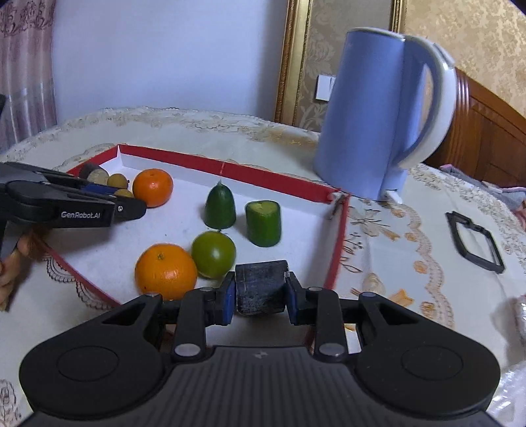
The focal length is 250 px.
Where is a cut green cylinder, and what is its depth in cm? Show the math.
Pixel: (263, 223)
Edges: (262, 200), (265, 247)
Apparent size = √((265 - 262)² + (247 - 200)²) = 47 px
Actual size ≈ 4.2 cm
Depth = focal length · actual size / apparent size = 250 · 4.2 / 47 = 22.3 cm
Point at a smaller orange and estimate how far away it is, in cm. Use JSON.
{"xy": [166, 271], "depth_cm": 14.3}
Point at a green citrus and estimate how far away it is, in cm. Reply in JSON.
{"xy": [213, 254], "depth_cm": 16.7}
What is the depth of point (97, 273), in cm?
16.9
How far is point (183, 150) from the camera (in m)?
0.386
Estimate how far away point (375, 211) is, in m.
0.291
